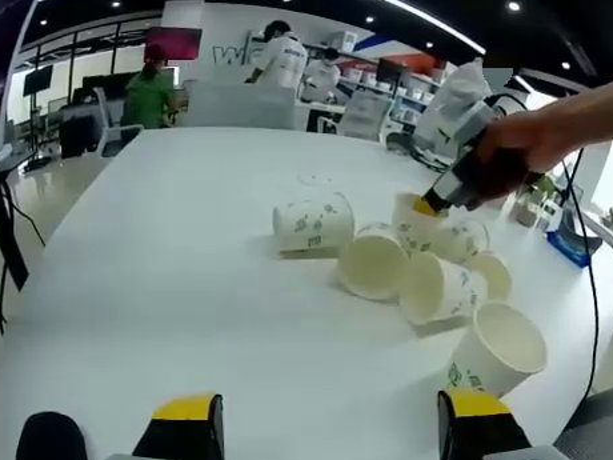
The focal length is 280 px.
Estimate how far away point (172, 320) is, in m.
0.227
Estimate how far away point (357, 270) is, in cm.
29.5
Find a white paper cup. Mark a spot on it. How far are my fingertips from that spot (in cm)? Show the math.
Where the fingertips would meet: pixel (324, 373), depth ≈ 12.4 cm
White paper cup: pixel (320, 222), depth ≈ 32.0 cm
Forward = object depth − fingertip depth = 32.0 − 12.4 = 19.6 cm
Right of the fingertips ≈ -0.8 cm
Down from the fingertips ≈ -9.9 cm
Distance = √(forward² + right² + down²) = √(19.6² + (-0.8)² + (-9.9)²) = 22.0 cm
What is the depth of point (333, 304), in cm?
29.0
